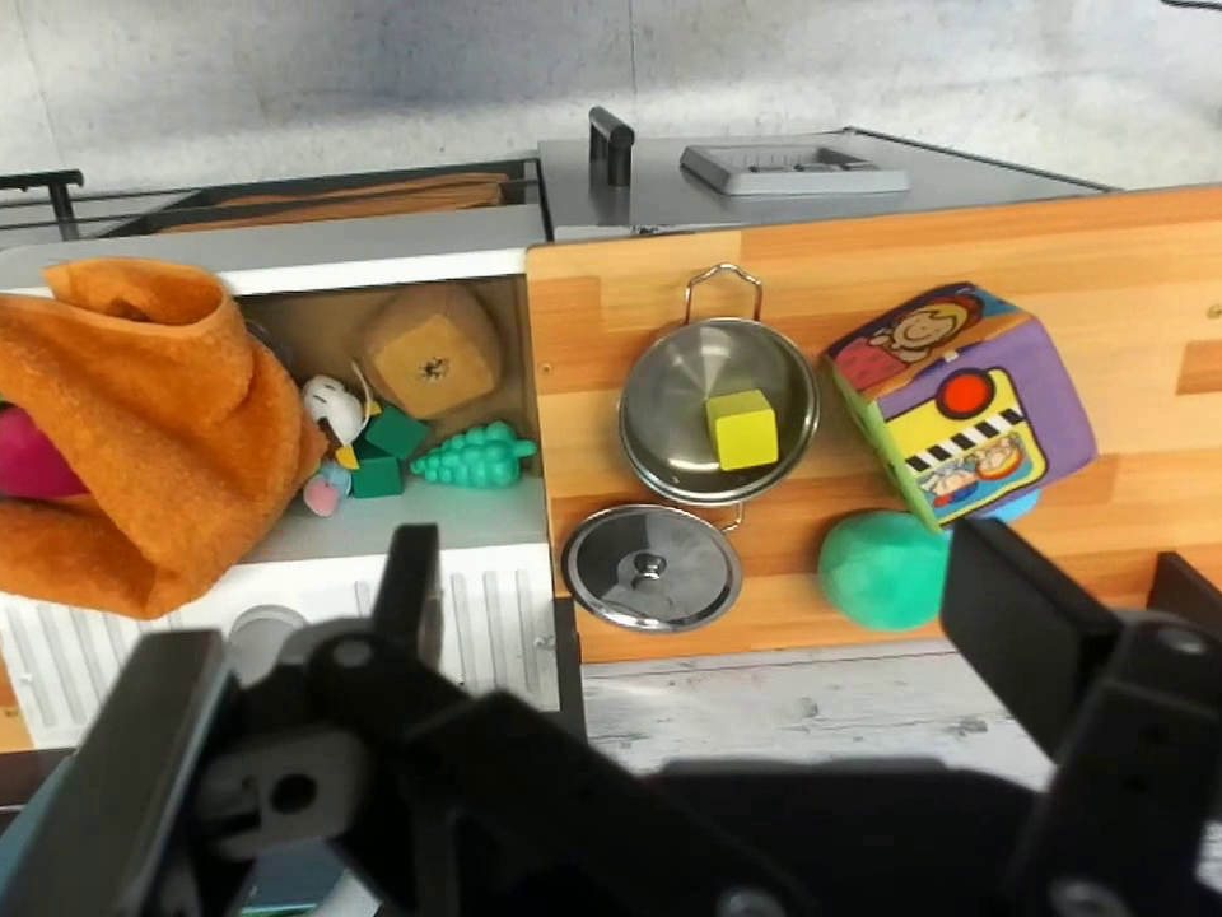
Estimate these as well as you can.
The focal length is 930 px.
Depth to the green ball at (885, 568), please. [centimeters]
46.7 centimeters.

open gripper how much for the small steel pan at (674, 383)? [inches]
4.0 inches.

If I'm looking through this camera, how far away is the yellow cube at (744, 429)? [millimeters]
468 millimeters.

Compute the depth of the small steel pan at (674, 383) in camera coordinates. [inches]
19.0 inches.

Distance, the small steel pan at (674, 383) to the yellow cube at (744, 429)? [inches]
1.7 inches.

